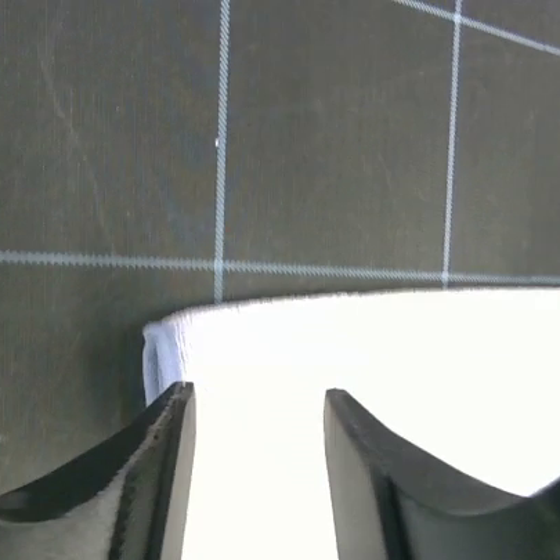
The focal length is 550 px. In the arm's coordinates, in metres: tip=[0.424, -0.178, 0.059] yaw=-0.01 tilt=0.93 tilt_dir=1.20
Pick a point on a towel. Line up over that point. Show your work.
Towel: pixel (508, 383)
Spot straight below the gripper: (204, 384)
Error right in the image: about 0.145 m
Error up in the image: about -0.007 m
Image right, in the arm's axes = (cos(yaw), sin(yaw)) = (cos(-0.01), sin(-0.01)) = (1.000, -0.010)
Image up, in the arm's axes = (-sin(yaw), cos(yaw)) = (0.010, 1.000)
Move = error right * image right + error up * image up = 0.145 * (1.000, -0.010) + (-0.007) * (0.010, 1.000) = (0.145, -0.008) m
Goal = tip + move = (0.424, -0.178) + (0.145, -0.008) = (0.569, -0.186) m
Distance to move = sqrt(0.145^2 + (-0.008)^2) = 0.145 m
Lined up already (within 0.02 m)? 0.145 >= 0.02, so no
